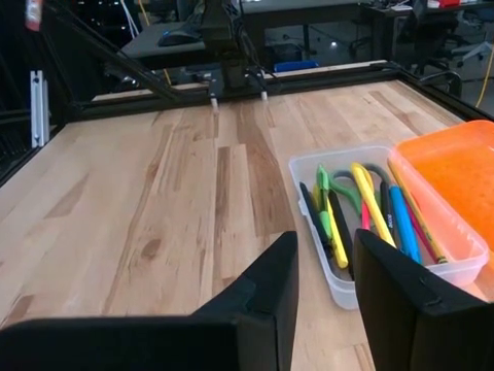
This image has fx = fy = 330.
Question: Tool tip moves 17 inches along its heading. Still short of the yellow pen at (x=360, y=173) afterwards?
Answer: No.

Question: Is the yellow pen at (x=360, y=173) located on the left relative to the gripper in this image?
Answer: No.

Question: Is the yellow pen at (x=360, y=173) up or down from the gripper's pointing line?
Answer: Down.

